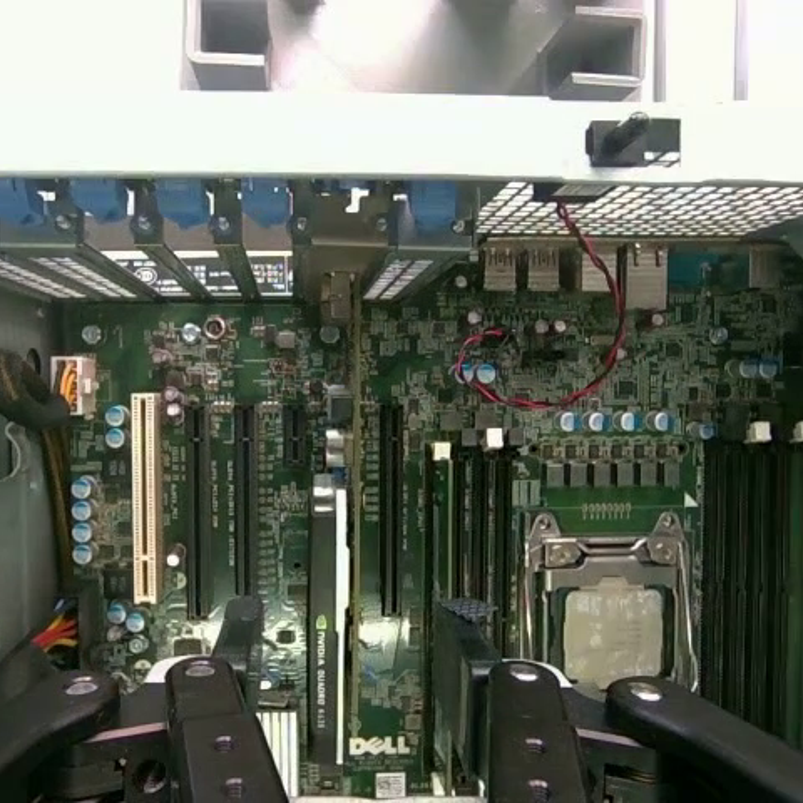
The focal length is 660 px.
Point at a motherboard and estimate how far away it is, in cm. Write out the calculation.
Position in the image: (609, 531)
Endpoints: (71, 535), (764, 508)
Size in the image = sqrt((764 - 71)^2 + (535 - 508)^2) = 694 px
Actual size ≈ 29.7 cm
Depth = focal length * actual size / size in the image = 660 * 29.7 / 694 = 28.2 cm
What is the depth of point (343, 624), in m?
0.21
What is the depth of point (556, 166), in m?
0.13
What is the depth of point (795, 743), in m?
0.29
